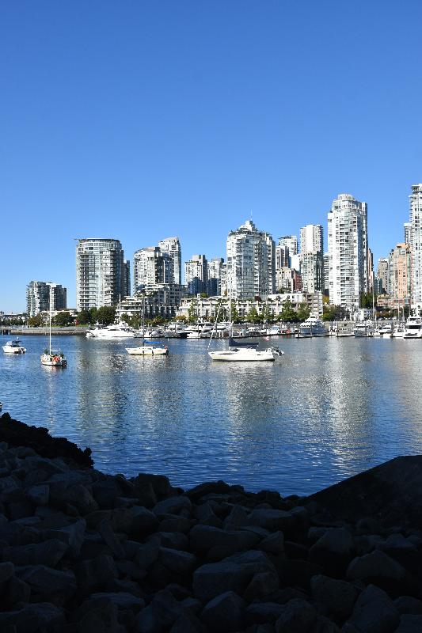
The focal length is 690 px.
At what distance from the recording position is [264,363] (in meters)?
70.4

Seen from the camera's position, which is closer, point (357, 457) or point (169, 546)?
point (169, 546)

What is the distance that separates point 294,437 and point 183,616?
19.2 m

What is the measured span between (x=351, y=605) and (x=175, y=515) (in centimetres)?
281

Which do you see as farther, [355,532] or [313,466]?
[313,466]

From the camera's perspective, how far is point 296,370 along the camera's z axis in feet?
193

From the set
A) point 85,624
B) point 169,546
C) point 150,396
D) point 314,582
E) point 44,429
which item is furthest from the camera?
point 150,396

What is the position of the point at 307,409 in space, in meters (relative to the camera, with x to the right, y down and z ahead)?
(4.52, 4.35, 32.34)

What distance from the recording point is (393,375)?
171 feet

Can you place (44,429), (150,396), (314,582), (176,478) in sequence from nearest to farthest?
1. (314,582)
2. (176,478)
3. (44,429)
4. (150,396)

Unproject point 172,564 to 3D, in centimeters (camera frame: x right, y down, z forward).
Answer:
(-36, 238, 662)

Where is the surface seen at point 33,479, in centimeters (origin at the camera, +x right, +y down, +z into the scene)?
(-254, 234, 988)

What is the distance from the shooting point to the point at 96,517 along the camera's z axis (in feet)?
26.0

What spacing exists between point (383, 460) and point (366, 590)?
47.1 feet

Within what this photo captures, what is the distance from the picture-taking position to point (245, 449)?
71.6 feet

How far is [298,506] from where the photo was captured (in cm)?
896

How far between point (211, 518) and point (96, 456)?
13505mm

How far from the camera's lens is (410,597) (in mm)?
5750

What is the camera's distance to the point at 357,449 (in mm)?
21656

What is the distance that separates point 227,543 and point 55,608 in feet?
7.15

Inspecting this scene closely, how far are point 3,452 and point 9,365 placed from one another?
211 feet

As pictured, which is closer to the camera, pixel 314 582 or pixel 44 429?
pixel 314 582

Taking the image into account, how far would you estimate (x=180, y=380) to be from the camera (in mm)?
50844
